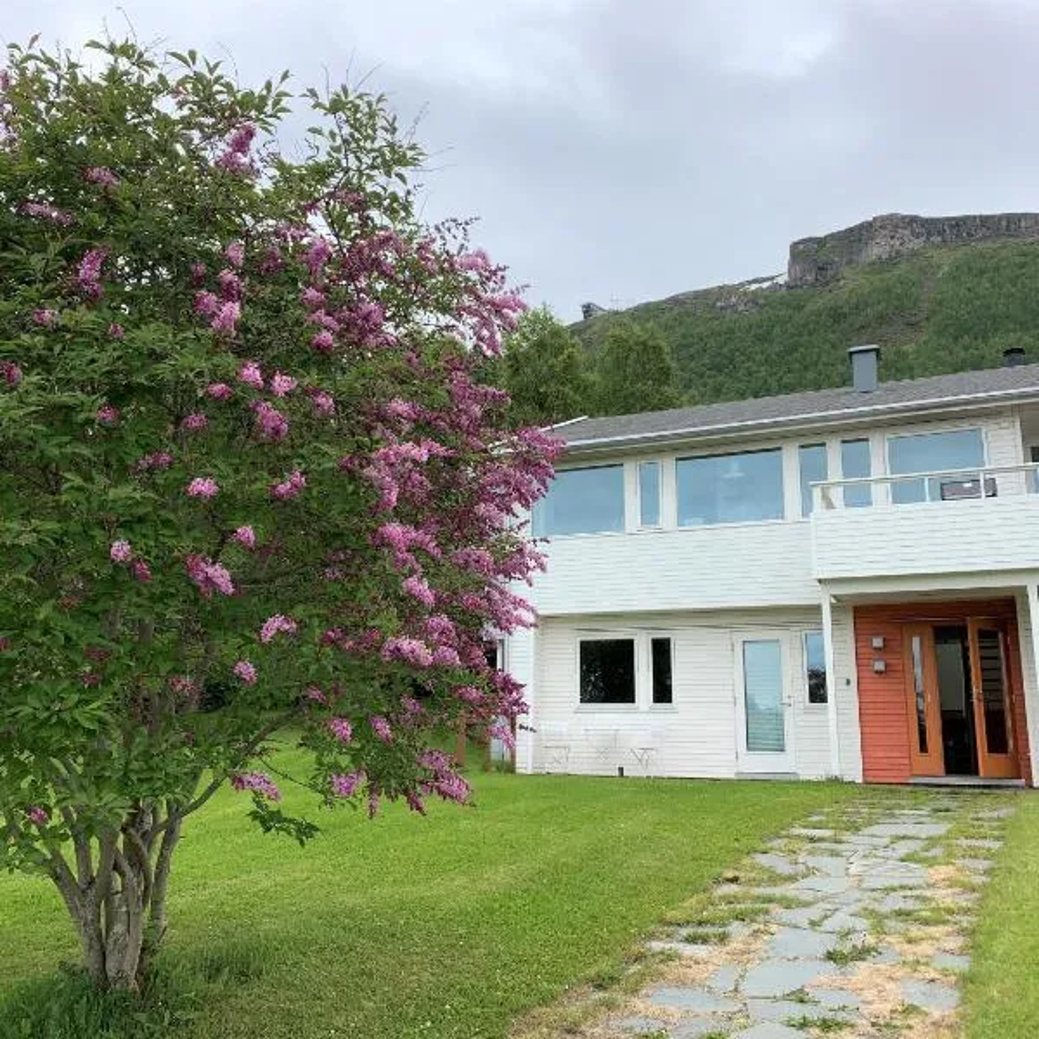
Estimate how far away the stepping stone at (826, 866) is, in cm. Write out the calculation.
Edge pixels: (802, 862), (849, 863)
True size ≈ 36.2 cm
Apparent size = √((849 − 802)² + (863 − 862)²) = 47 px
Focal length ≈ 980 px
Distance = focal length × true size ÷ apparent size = 980 × 36.2 ÷ 47 = 754.8 cm
